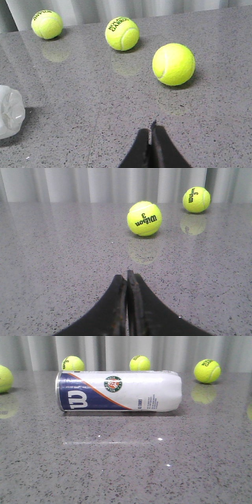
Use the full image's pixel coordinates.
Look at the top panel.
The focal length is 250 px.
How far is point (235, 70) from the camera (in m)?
0.418
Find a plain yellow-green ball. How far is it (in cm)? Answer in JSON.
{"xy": [173, 64], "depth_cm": 36.7}
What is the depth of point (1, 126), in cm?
32.0
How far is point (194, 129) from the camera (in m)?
0.323
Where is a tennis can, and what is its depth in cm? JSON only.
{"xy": [1, 113], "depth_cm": 32.0}
